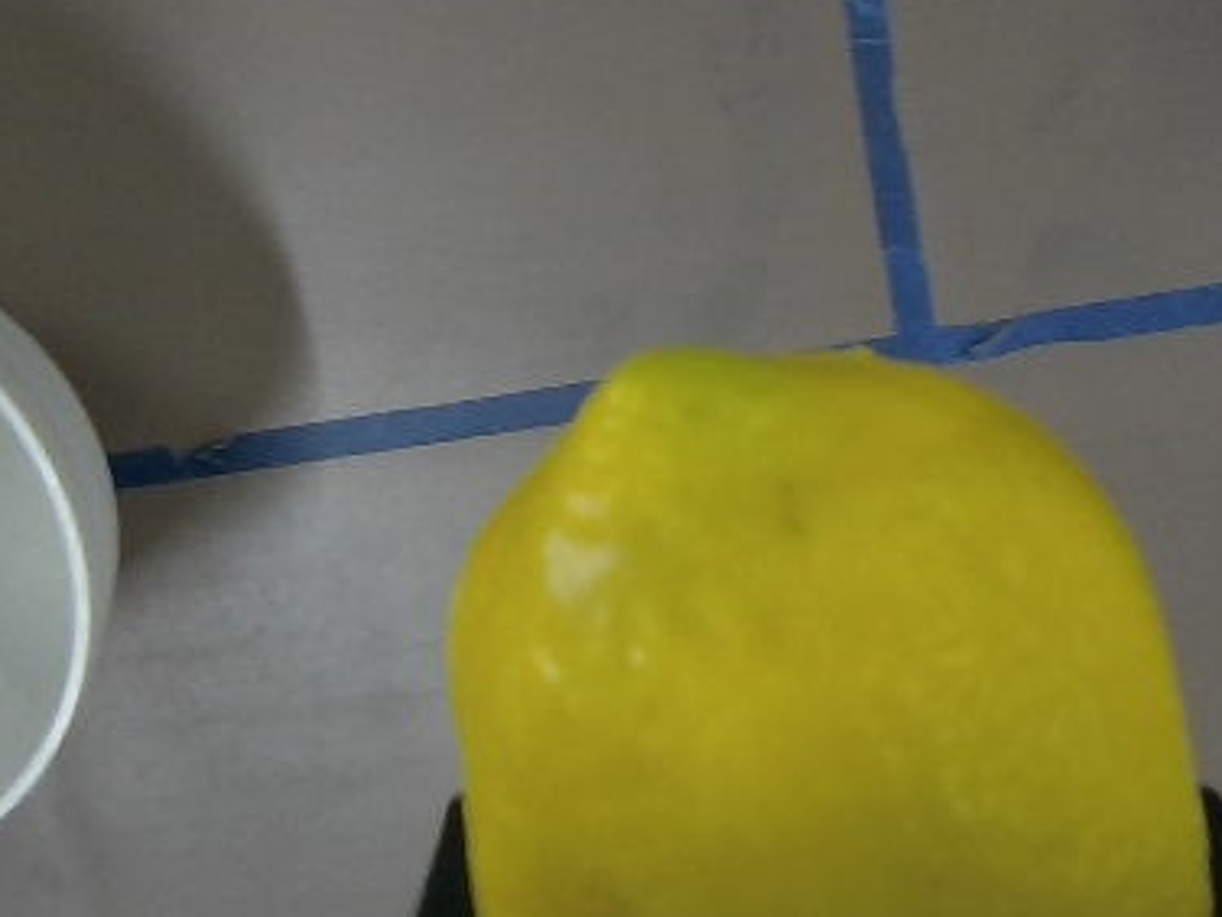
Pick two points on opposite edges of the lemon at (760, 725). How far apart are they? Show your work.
Physical size ≈ 6.2 cm
Edge pixels: (456, 725), (1181, 725)
Size in the image = 1181 - 456 = 725 px
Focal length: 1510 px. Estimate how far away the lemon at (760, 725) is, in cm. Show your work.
Depth = focal length × physical size / size in the image = 1510 × 6.2 / 725 = 12.9 cm
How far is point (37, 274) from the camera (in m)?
0.37
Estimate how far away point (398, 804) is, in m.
0.41
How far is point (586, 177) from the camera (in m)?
0.36
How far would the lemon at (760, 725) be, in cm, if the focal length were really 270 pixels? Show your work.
Depth = focal length × physical size / size in the image = 270 × 6.2 / 725 = 2.3 cm
